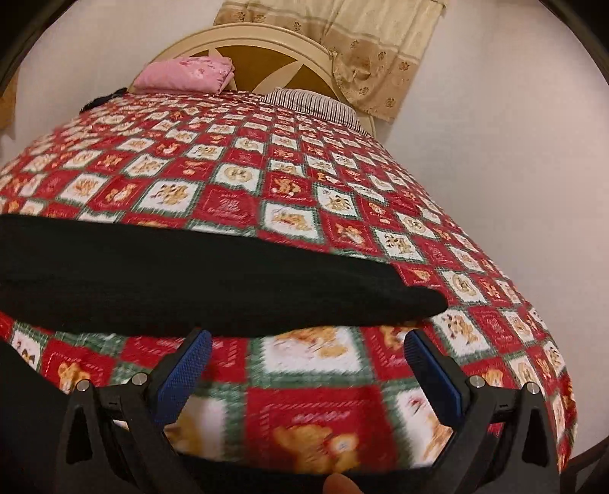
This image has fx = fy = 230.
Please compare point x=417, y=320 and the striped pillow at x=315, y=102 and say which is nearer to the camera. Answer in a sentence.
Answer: When point x=417, y=320 and the striped pillow at x=315, y=102 are compared by distance to the camera, the closer is point x=417, y=320.
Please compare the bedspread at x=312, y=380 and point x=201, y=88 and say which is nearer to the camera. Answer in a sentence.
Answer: When the bedspread at x=312, y=380 and point x=201, y=88 are compared by distance to the camera, the closer is the bedspread at x=312, y=380.
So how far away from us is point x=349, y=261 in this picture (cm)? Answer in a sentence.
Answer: From the viewpoint of this photo, point x=349, y=261 is 30.1 cm away.
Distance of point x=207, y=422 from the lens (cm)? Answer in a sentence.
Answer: In this image, the depth of point x=207, y=422 is roughly 11.3 cm.
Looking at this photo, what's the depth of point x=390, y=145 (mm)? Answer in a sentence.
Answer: Measured from the camera, point x=390, y=145 is 1601 mm away.
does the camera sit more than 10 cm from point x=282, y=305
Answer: Yes
